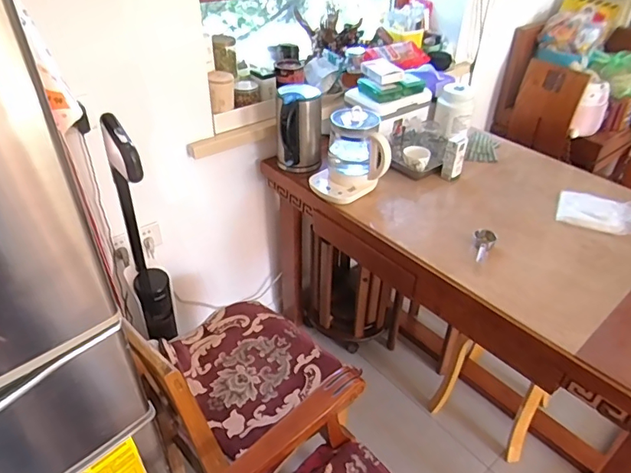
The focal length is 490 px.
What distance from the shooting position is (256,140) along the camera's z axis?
1603 millimetres

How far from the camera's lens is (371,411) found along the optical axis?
1.811 metres

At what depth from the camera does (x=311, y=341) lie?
1.405 m

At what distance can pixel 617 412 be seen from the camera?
39.37 inches

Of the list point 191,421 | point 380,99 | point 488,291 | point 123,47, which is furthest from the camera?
point 380,99

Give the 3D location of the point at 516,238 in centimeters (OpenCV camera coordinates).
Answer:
(56.4, 0.5, 135.4)

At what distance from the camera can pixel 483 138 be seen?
5.889ft

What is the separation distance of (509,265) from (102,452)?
99.6 centimetres

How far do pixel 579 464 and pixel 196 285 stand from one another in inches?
58.45

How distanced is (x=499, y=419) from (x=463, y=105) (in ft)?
3.777

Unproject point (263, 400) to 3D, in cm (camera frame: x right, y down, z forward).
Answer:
(-13.5, 42.1, 124.7)

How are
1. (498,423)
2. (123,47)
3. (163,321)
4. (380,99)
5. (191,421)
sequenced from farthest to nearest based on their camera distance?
(498,423)
(380,99)
(163,321)
(123,47)
(191,421)

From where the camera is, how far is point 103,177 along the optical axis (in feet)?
4.393

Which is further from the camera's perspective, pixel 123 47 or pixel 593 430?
pixel 593 430

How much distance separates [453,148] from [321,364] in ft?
2.587

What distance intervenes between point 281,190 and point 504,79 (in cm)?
149.2

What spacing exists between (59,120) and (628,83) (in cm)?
268.3

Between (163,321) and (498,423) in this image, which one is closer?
(163,321)

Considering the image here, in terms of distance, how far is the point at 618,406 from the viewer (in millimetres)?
993

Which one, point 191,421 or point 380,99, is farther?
point 380,99

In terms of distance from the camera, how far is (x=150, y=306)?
1381 millimetres

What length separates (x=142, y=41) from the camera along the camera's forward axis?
132.1 cm

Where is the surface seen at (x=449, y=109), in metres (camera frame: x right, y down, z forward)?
(0.471, -0.445, 1.696)
